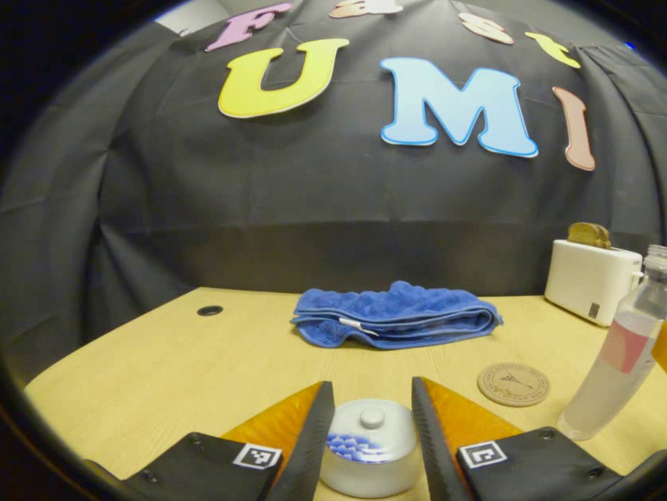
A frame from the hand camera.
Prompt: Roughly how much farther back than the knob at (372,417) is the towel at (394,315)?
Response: 0.284 metres

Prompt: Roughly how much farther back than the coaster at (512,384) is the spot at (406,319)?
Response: 0.166 metres

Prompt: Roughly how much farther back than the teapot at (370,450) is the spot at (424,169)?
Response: 0.403 metres

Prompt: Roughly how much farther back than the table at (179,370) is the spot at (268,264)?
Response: 0.311 metres

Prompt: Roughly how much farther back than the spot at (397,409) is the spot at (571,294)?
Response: 0.224 metres

